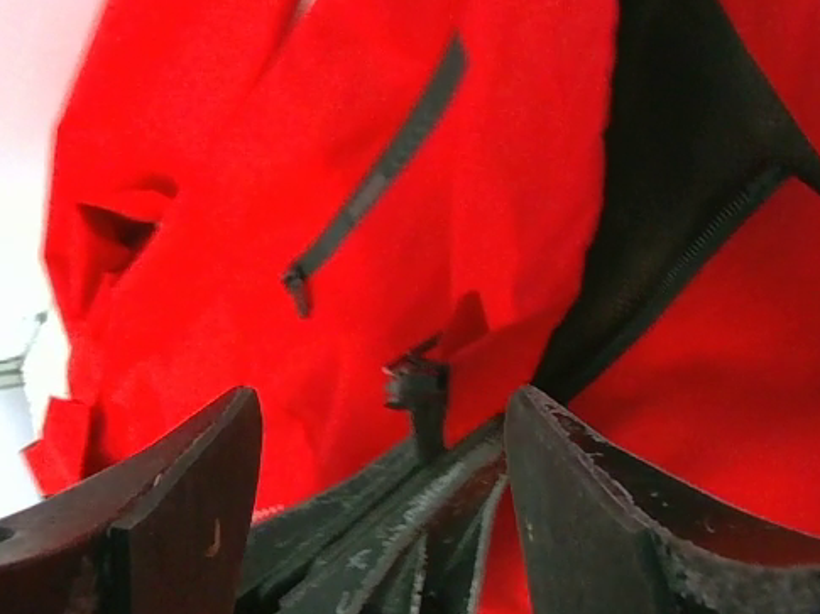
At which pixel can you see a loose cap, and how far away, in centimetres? No loose cap visible
